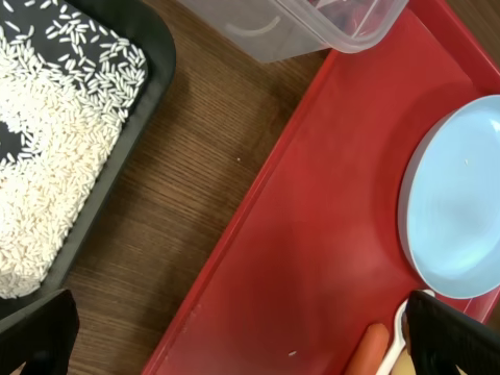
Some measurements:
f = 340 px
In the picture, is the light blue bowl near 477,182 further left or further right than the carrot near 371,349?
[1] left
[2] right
2
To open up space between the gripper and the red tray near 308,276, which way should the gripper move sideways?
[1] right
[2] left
2
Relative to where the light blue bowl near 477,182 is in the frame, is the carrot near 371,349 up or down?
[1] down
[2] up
1
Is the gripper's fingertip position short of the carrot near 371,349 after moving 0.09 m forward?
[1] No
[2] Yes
2
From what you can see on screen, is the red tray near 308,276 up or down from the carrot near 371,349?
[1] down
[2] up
2
